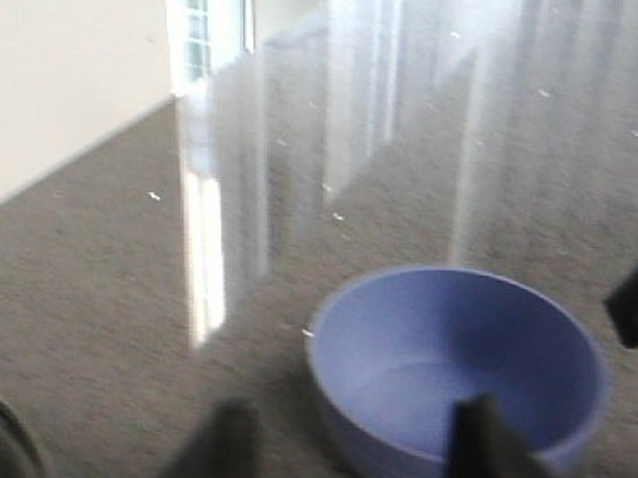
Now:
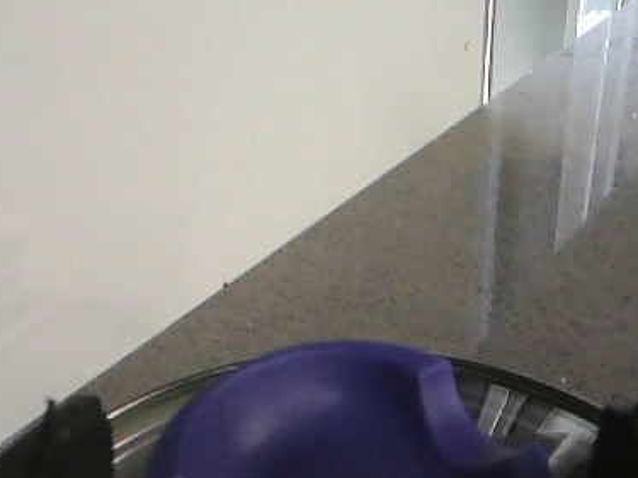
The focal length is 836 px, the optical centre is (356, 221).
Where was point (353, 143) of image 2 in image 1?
[16, 137]
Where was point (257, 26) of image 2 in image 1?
out of view
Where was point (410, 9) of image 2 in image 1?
[73, 8]
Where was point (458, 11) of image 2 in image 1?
[134, 7]
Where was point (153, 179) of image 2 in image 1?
out of view
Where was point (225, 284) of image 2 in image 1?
out of view
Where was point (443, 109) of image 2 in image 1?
[128, 99]
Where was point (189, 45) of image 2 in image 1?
out of view
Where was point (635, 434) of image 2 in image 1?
on the gripper
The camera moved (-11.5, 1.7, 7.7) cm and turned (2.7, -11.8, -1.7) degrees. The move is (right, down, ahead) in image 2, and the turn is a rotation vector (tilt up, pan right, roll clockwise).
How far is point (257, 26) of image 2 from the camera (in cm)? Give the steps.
Match in image 1: out of view, so can't triangulate
Depth by eye ≈ 47.0 cm
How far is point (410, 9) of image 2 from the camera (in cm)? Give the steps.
Match in image 1: (73, 8)
Lens distortion: small
Corrected for the turn = (73, 8) rotated by (-2.7, 11.8, 1.7) degrees = (262, 53)
Shift in x = 262 - 410 = -148 px
Pixels from centre = 262 - 356 = -94 px
Depth = (focal length * move right - pixels from centre * move ahead) / shift = (836 * (-11.5) - (-94) * 7.7) / (-148) = (-9614 - (-723.8)) / (-148) = -8890.2 / (-148) = 60.1 cm
